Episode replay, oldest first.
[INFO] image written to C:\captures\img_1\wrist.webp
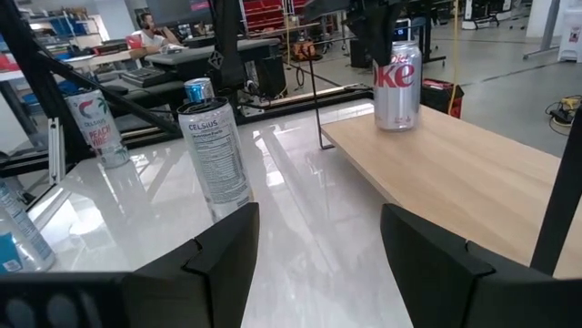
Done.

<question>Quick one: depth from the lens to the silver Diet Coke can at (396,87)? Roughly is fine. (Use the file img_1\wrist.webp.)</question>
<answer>around 42 cm</answer>
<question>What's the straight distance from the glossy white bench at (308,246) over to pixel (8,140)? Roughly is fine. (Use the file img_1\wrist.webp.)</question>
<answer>around 318 cm</answer>
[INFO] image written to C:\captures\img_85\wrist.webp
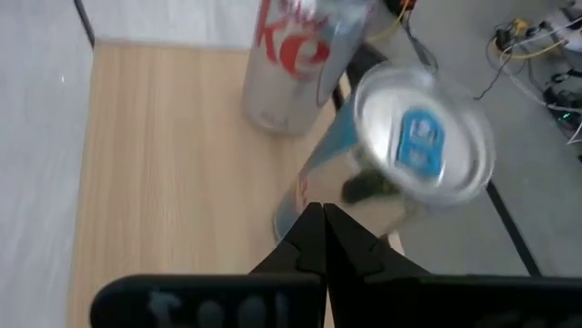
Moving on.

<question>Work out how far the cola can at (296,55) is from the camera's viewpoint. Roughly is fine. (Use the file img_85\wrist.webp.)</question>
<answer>around 17 cm</answer>
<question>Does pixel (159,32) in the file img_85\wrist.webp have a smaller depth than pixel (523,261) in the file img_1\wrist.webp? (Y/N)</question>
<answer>N</answer>
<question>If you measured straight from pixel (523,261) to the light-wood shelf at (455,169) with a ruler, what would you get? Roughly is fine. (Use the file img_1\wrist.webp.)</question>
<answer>around 14 cm</answer>
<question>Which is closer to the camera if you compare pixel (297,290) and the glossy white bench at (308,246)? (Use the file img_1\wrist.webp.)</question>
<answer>pixel (297,290)</answer>
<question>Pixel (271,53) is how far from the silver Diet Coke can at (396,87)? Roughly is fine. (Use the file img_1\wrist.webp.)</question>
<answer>around 101 cm</answer>
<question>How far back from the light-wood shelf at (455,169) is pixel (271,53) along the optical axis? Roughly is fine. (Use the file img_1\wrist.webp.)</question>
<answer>around 98 cm</answer>
